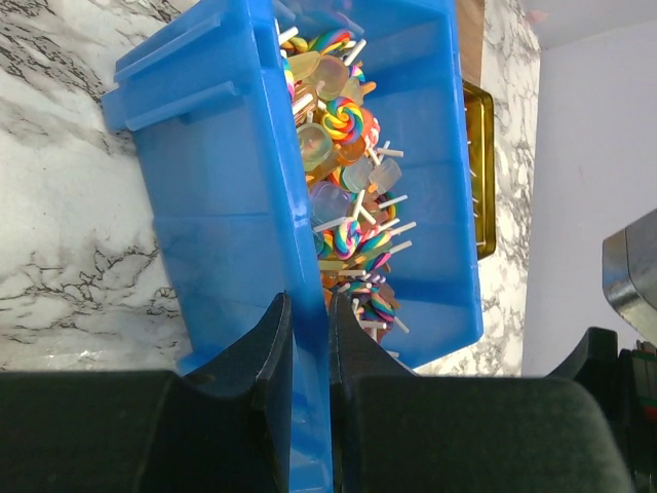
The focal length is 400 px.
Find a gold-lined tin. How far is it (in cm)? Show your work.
Pixel: (477, 100)
Edge pixels: (477, 87), (491, 253)
Size in pixels = √((491 - 477)² + (253 - 87)²) = 167 px
Real size ≈ 17.5 cm
Distance = focal length × real size / size in pixels = 400 × 17.5 / 167 = 41.9 cm
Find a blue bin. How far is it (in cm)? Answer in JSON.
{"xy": [201, 98], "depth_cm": 13.2}
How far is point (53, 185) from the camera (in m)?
0.173
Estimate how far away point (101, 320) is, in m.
0.190
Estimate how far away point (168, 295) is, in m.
0.215
